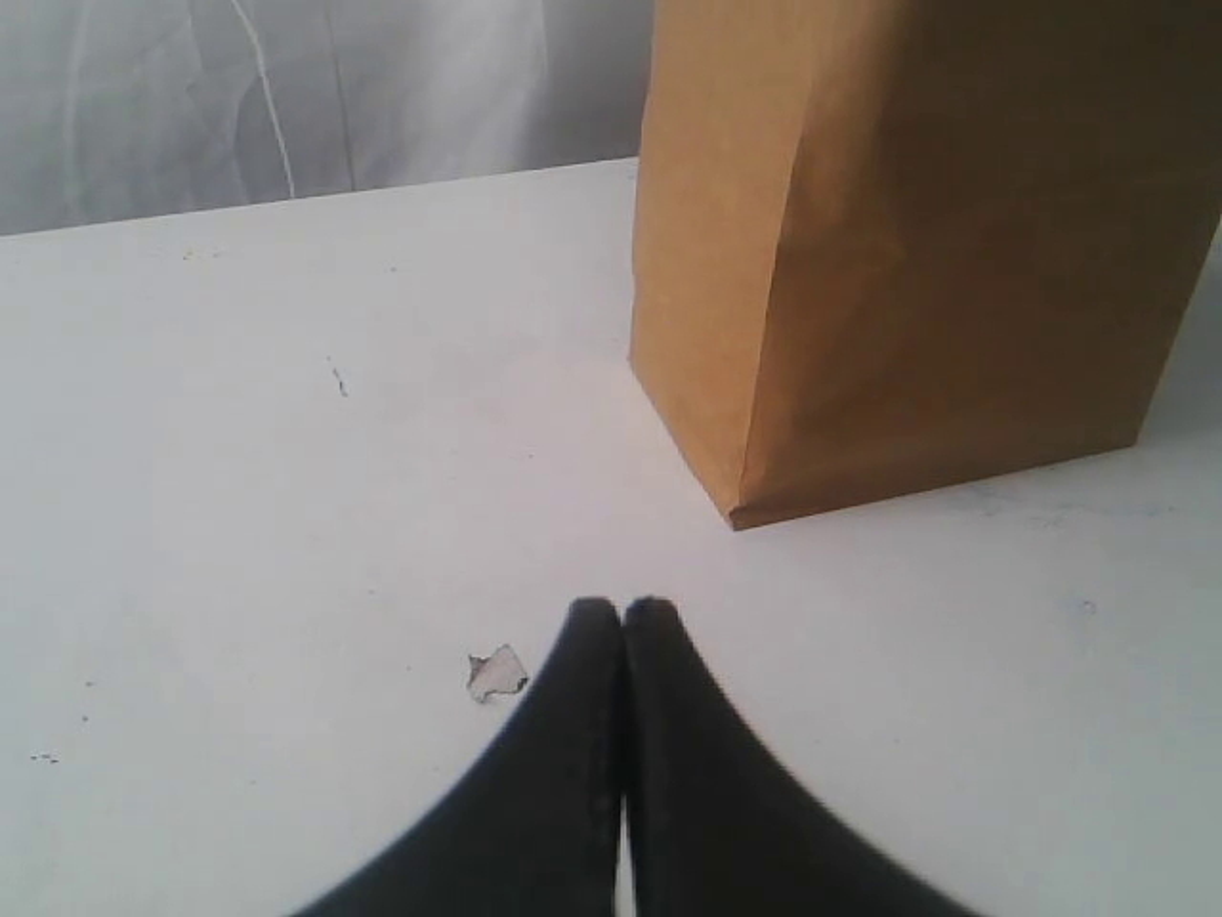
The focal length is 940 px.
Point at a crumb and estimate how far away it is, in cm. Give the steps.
Position in the image: (495, 671)
Endpoints: (467, 685), (523, 665)
Span in the image = sqrt((523 - 467)^2 + (685 - 665)^2) = 59 px
Real span: about 2.0 cm
Depth = focal length * real span / span in the image = 940 * 2.0 / 59 = 31.9 cm
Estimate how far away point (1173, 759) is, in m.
0.305
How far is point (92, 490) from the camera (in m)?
0.417
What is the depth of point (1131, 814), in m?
0.288
